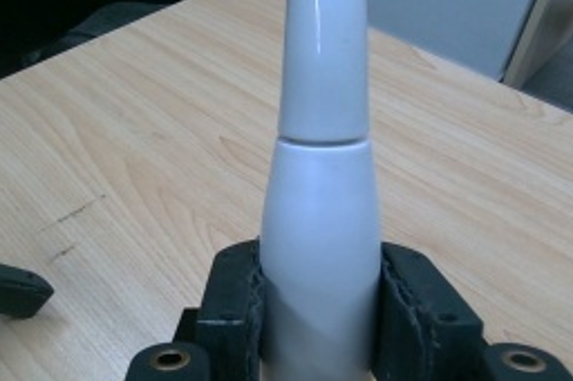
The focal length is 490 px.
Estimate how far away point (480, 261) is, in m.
0.24
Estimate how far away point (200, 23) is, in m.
0.39
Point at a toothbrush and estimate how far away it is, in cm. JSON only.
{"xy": [318, 240], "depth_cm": 8.5}
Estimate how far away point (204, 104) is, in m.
0.32
